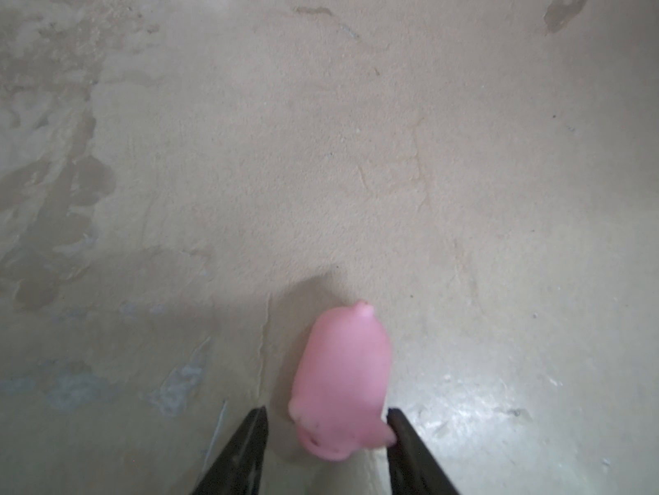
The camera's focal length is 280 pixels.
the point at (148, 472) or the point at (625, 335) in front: the point at (148, 472)
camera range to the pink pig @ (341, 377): 86 millimeters
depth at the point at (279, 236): 115 millimeters
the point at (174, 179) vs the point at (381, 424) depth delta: 31 millimeters
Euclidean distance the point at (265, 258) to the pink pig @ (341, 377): 52 millimeters
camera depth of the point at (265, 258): 113 millimeters
